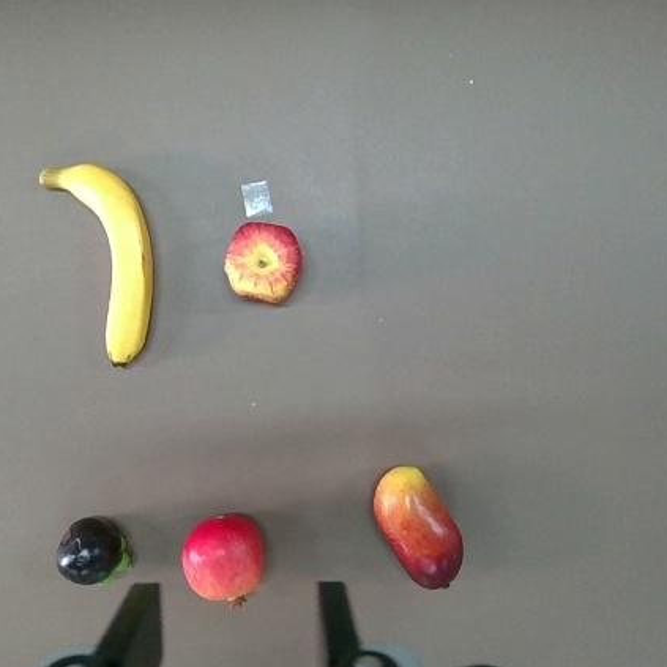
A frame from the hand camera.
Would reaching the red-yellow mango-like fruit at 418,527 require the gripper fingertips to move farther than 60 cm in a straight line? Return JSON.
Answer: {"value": false}
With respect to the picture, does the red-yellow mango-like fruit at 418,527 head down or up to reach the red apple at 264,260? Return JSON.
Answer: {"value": "up"}
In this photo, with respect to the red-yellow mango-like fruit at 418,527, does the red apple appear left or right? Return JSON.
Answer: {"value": "left"}
